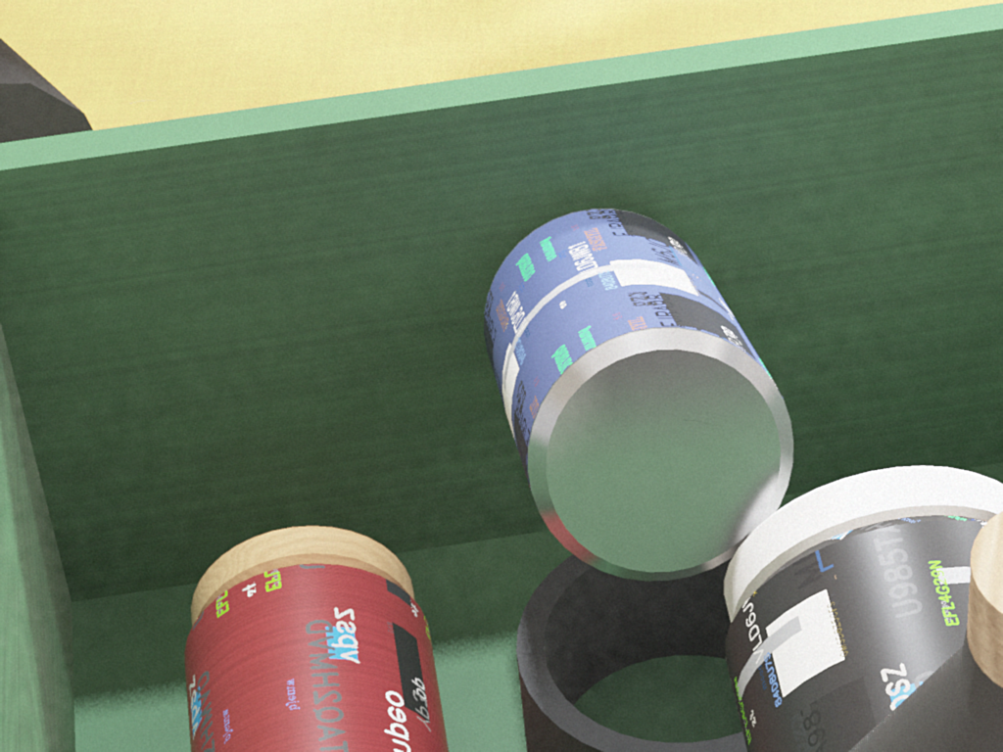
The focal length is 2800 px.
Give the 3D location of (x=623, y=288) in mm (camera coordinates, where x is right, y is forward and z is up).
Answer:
(31, 710, 22)

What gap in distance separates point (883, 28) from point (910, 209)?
6.0 centimetres

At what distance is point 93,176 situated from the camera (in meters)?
0.765

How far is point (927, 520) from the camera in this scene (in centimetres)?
66.2

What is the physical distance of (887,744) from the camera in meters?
0.461

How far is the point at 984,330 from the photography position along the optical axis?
0.847m

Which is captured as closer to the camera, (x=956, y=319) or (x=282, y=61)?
(x=956, y=319)

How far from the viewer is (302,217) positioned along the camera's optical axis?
2.571 ft

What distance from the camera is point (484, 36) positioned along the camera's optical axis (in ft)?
3.570

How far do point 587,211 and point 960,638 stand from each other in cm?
19.4

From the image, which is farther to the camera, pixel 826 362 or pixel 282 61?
pixel 282 61

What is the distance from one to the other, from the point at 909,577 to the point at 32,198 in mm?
269

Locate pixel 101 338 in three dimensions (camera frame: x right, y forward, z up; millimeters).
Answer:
(-115, 802, 11)

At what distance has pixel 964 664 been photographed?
1.440ft

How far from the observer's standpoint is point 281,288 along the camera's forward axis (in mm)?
799

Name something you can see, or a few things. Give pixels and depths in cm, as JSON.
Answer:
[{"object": "jar", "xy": [310, 650], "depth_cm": 75.0}]

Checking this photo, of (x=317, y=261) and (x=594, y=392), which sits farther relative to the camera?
(x=317, y=261)
